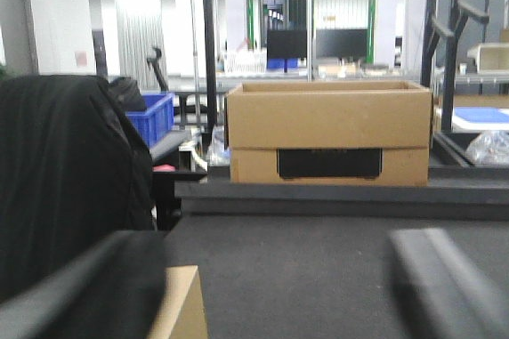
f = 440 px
Prompt: Which lies at the greater depth: the larger tan box located at <336, 133> or the blue bin located at <153, 124>?
1. the larger tan box 2. the blue bin
Response: 2.

Prompt: Where along the depth axis is the package located at <495, 147>, counting from the camera?
1. 2.61 metres 2. 1.07 metres 3. 1.67 metres 4. 0.68 metres
Response: 3.

Prompt: What distance separates the package located at <495, 147> from the blue bin located at <153, 124>?
1. 0.76 metres 2. 1.30 metres
Response: 2.

Prompt: how long the larger tan box located at <336, 133> is?
1. 0.45 metres 2. 0.25 metres
Response: 1.

